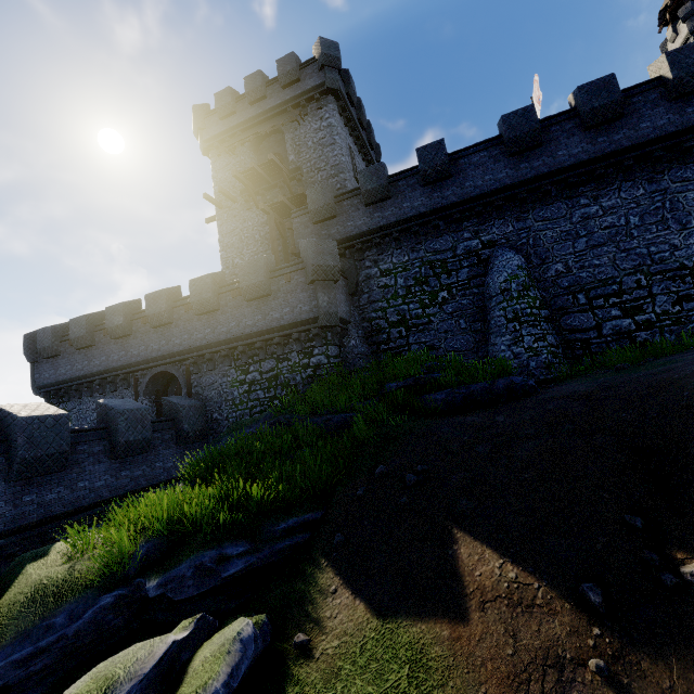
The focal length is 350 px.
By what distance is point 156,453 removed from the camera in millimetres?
14531

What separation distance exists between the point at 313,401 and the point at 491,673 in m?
9.31

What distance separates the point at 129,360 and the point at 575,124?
24.5m

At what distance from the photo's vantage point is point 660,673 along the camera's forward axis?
3.76m

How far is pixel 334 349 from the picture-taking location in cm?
1598

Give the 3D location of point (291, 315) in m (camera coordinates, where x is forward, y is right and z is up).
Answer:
(15.79, -2.54, 1.46)

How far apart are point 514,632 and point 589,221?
16.1 metres

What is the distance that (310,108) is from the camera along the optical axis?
2256cm

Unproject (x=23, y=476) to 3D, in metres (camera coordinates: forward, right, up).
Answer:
(10.05, -9.37, -3.75)

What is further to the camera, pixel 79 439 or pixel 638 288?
pixel 638 288

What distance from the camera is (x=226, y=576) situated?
6242mm

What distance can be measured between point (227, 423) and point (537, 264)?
1623 cm

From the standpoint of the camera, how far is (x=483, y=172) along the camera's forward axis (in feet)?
52.9

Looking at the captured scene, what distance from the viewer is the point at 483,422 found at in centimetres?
888

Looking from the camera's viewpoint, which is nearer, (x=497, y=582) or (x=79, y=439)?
(x=497, y=582)

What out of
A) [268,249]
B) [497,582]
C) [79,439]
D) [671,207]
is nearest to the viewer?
[497,582]

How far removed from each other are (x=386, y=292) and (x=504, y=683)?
1527 centimetres

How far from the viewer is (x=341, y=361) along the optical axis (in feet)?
53.7

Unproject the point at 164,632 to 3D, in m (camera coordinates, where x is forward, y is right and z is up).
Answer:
(5.80, -3.06, -4.78)

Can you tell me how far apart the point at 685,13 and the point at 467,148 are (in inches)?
2352

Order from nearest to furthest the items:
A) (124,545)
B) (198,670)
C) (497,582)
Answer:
1. (198,670)
2. (497,582)
3. (124,545)

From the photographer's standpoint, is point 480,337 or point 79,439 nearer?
point 79,439

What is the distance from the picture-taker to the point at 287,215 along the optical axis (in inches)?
867
